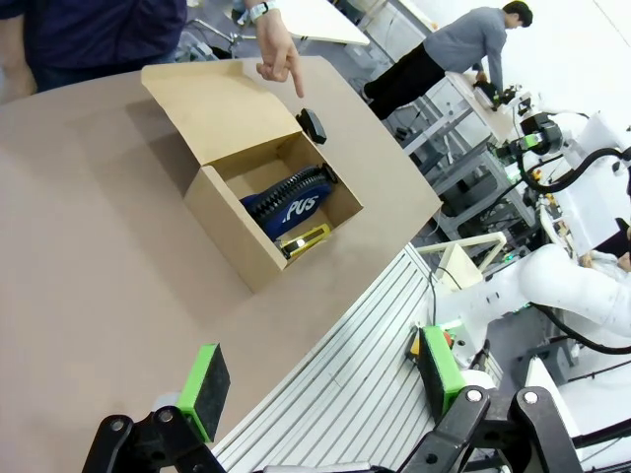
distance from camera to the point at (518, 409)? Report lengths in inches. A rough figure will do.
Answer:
Roughly 4 in.
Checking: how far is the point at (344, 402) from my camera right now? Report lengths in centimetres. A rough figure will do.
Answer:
I'd say 67 cm.
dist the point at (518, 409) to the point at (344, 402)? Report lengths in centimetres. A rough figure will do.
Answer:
Somewhere around 64 cm.
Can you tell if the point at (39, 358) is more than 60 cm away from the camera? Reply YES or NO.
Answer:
NO
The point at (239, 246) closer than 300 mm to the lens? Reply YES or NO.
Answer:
NO
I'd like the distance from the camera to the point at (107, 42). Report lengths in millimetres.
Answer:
Looks like 501 mm.
